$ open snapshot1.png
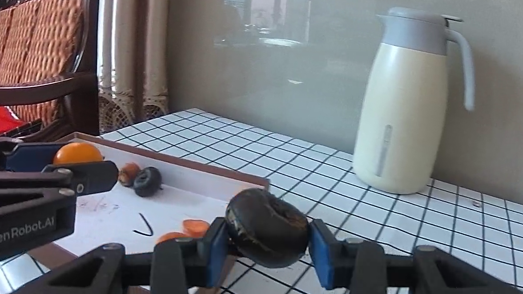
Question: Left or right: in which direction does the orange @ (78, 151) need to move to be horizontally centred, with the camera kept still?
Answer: right

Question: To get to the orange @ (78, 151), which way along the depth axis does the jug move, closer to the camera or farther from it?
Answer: closer

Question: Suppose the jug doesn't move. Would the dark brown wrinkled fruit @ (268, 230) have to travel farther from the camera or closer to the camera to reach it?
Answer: farther

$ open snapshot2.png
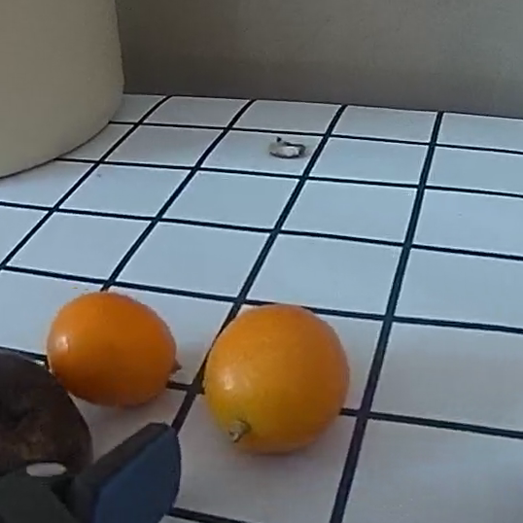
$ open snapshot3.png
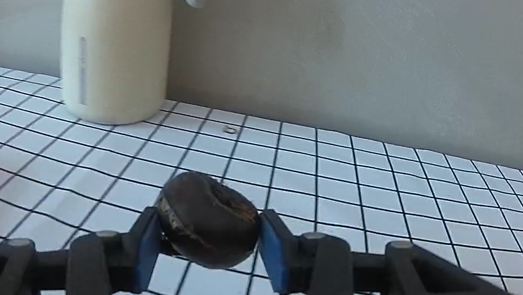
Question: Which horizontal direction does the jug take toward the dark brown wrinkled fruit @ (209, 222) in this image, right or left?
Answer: right

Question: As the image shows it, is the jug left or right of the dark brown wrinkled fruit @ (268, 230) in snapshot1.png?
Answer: right

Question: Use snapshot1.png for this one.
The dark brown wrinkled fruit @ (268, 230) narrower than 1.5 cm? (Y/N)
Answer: N.

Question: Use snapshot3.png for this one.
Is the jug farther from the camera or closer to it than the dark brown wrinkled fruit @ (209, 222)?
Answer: farther

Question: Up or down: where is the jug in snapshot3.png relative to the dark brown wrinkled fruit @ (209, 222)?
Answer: up

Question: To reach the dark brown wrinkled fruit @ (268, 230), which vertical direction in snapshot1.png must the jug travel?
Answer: down

